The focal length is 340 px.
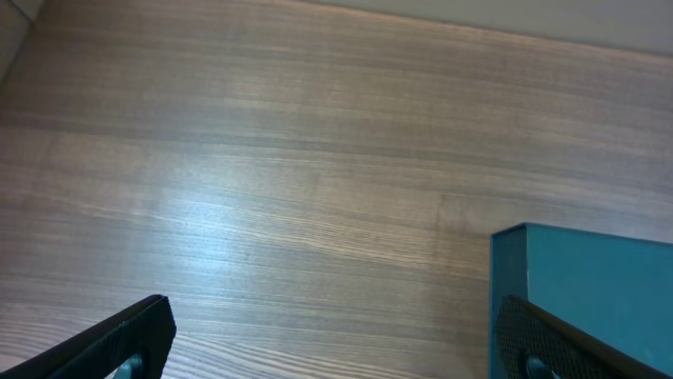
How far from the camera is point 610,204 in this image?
17.93 inches

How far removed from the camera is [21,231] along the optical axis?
1.389ft

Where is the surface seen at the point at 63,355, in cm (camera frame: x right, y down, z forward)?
(-5.0, 3.0, 6.1)

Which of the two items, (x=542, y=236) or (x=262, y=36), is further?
(x=262, y=36)

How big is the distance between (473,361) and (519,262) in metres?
0.132

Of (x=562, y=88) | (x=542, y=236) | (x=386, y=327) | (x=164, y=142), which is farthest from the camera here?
(x=562, y=88)

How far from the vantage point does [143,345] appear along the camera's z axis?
3.20 inches

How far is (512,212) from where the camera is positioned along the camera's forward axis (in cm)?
44.9

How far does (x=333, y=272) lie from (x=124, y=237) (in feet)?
0.872

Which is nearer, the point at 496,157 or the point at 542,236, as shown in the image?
the point at 542,236

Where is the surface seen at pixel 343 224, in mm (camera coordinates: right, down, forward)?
(8, 43, 438)

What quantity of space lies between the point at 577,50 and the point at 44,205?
79.2cm

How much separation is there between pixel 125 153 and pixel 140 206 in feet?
0.265

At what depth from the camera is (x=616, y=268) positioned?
13.77 inches

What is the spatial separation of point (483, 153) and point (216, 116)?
14.76 inches

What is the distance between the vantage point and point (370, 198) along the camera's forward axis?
1.471 ft

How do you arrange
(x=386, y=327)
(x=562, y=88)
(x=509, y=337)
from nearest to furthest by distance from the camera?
(x=509, y=337), (x=386, y=327), (x=562, y=88)

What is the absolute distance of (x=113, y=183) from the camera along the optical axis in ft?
1.457

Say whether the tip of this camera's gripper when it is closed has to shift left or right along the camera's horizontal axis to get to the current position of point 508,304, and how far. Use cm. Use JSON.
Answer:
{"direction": "right", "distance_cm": 4.7}

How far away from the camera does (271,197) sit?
17.51 inches

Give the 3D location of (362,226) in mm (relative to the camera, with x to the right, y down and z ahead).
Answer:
(32, 46, 437)

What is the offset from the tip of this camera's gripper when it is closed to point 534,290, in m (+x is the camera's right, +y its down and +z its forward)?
(0.201, 0.066, 0.247)

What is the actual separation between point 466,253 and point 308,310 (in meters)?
0.209

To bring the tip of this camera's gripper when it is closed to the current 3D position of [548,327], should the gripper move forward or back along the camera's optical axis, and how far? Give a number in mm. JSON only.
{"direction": "back", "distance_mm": 22}

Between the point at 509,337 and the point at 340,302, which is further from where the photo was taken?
the point at 340,302

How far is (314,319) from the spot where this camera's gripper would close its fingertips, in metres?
0.332

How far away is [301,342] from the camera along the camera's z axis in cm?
39.7
